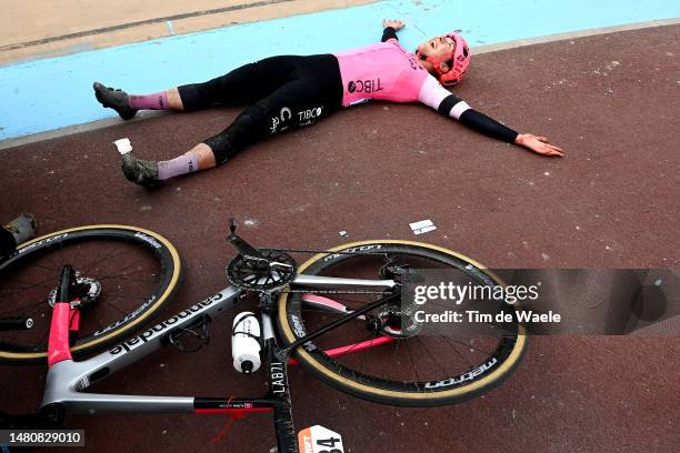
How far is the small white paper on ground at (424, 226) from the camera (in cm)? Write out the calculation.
Edge pixels: (411, 230), (434, 224)
Real size ≈ 16.1 cm
Size in pixels = √((434 − 411)² + (230 − 224)²) = 24 px
Focal length ≈ 550 px
Depth = focal length × real size ÷ size in pixels = 550 × 16.1 ÷ 24 = 369.0 cm
